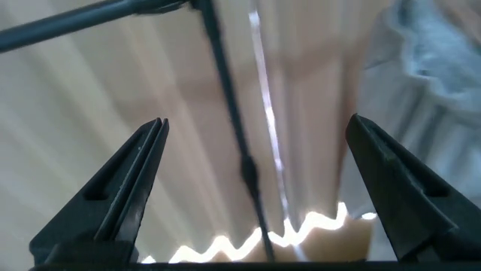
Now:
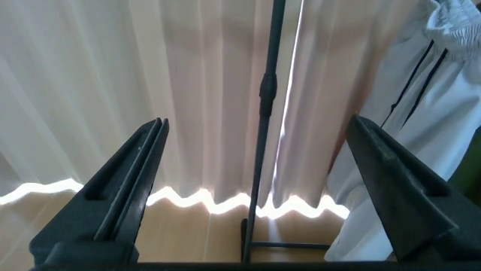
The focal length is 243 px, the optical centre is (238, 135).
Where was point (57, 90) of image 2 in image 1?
[33, 198]
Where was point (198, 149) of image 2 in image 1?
[198, 205]
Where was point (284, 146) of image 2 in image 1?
[285, 175]
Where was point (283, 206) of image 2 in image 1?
[303, 227]
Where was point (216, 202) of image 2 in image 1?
[236, 247]
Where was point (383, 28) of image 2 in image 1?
[351, 40]
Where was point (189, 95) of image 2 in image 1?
[170, 162]
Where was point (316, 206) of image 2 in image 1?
[335, 217]
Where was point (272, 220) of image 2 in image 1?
[297, 247]
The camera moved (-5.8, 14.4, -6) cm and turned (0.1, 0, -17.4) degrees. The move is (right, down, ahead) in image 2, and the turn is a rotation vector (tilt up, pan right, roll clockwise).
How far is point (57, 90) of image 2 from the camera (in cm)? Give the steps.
In image 1: (33, 198)
Lens distortion: small
With the camera's turn undone = (33, 198) rotated by (-0.1, 0, 17.4) degrees = (23, 134)
Shift in y = 134 - 90 = 44 px
Pixels from centre = 134 - 135 = -1 px
Depth = (focal length × move down - pixels from centre × move ahead) / shift = (243 × 14.4 - (-1) × (-6)) / 44 = (3499.2 - 6) / 44 = 3493.2 / 44 = 79.4 cm
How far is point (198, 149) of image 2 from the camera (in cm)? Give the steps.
In image 1: (198, 205)
Lens distortion: small
With the camera's turn undone = (198, 205) rotated by (-0.1, 0, 17.4) degrees = (179, 190)
Shift in y = 190 - 149 = 41 px
Pixels from centre = 190 - 135 = 55 px
Depth = (focal length × move down - pixels from centre × move ahead) / shift = (243 × 14.4 - 55 × (-6)) / 41 = (3499.2 - (-330)) / 41 = 3829.2 / 41 = 93.4 cm
